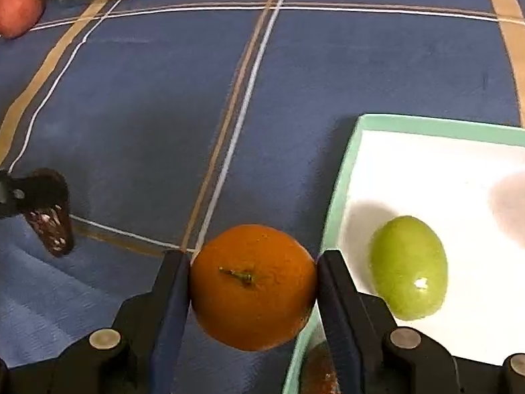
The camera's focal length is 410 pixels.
For an arm entering from the left edge of the camera's view, which of the orange @ (x=252, y=283) or the smooth green fruit @ (x=409, y=265) is first in line? the orange
If the image were rotated 180 degrees, which side of the smooth green fruit @ (x=409, y=265) would the orange @ (x=252, y=283) be on, left or right? right
Would the orange @ (x=252, y=283) need a longer hook than the smooth green fruit @ (x=409, y=265) to pull it in to the camera? no
